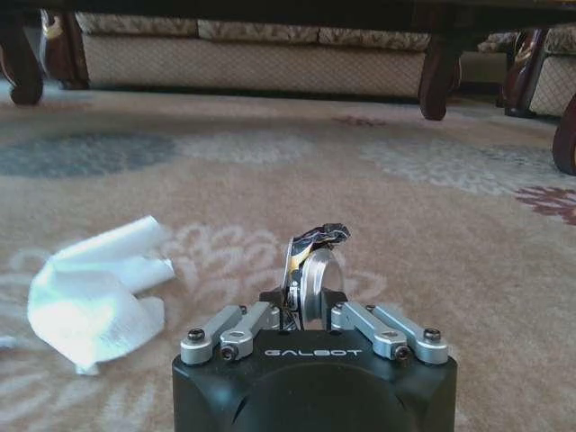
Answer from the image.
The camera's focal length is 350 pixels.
**Question:** I'd like the distance from the camera to the point at column 429, row 242. Answer in m.
**Answer:** about 0.44 metres

**Question:** Is it the point at column 426, row 109 or the point at column 91, row 51 that's closer to the camera?
**Answer:** the point at column 426, row 109

**Question:** Could you estimate how far the point at column 304, row 41 is from the camera (m)?
**Answer:** about 1.62 metres

**Question:** Is the point at column 306, row 44 more distant from the camera than 3 metres?
**Answer:** nope

